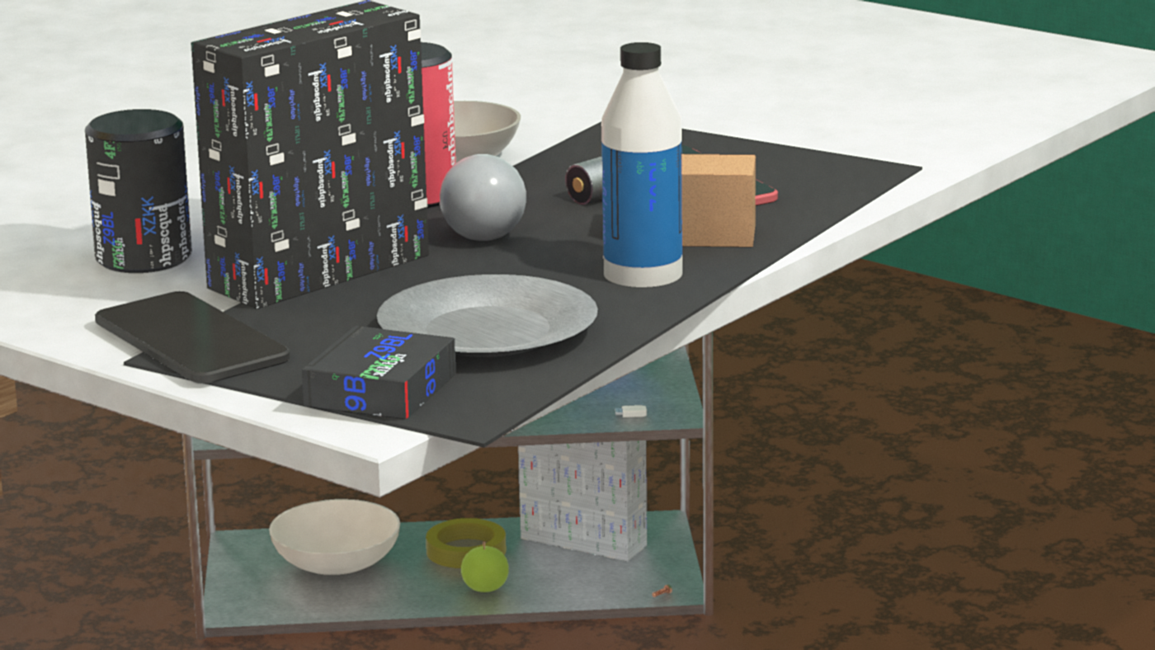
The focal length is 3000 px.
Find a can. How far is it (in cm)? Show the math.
Location: (139, 190)
Endpoints: (132, 109), (144, 272)
Span in pixels = √((144 − 132)² + (272 − 109)²) = 163 px
True span ≈ 12.5 cm
Depth = focal length × true span ÷ span in pixels = 3000 × 12.5 ÷ 163 = 230.1 cm
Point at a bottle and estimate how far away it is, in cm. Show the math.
Location: (642, 174)
Endpoints: (640, 42), (643, 286)
Span in pixels = √((643 − 640)² + (286 − 42)²) = 244 px
True span ≈ 18.1 cm
Depth = focal length × true span ÷ span in pixels = 3000 × 18.1 ÷ 244 = 222.5 cm
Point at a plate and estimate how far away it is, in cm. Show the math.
Location: (491, 313)
Endpoints: (377, 315), (596, 315)
Span in pixels = 596 − 377 = 219 px
True span ≈ 15.5 cm
Depth = focal length × true span ÷ span in pixels = 3000 × 15.5 ÷ 219 = 212.3 cm
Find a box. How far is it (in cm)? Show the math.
Location: (310, 151)
Endpoints: (304, 15), (322, 288)
Span in pixels = √((322 − 304)² + (288 − 15)²) = 274 px
True span ≈ 20.1 cm
Depth = focal length × true span ÷ span in pixels = 3000 × 20.1 ÷ 274 = 220.1 cm
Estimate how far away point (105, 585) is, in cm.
390.5
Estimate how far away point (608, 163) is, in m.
2.19
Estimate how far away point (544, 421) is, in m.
3.73
